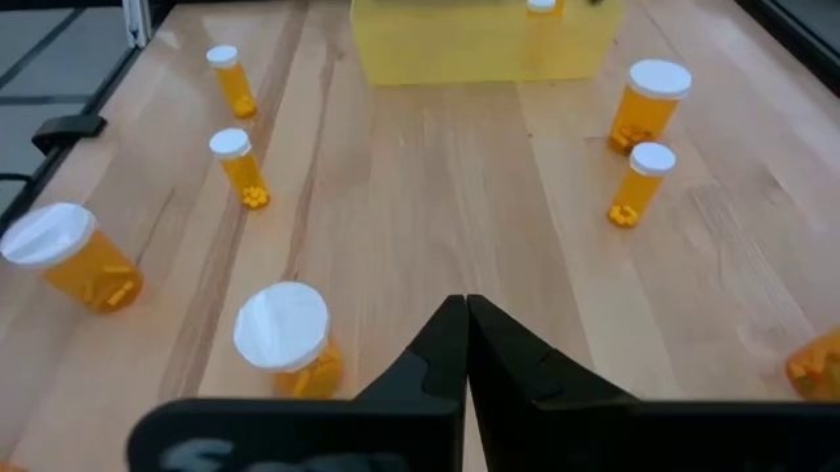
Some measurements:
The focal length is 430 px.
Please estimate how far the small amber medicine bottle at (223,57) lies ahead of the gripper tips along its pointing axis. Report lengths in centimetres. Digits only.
29.6

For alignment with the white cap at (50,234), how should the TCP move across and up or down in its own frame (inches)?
left 8.8 / down 1.1

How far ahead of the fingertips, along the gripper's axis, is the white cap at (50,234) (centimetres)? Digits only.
12.9

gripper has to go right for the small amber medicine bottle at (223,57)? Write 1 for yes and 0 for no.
0

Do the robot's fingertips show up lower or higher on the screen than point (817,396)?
higher

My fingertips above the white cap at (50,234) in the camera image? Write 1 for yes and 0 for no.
0

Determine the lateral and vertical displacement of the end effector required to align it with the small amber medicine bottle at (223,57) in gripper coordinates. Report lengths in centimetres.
left 18.2 / up 7.3

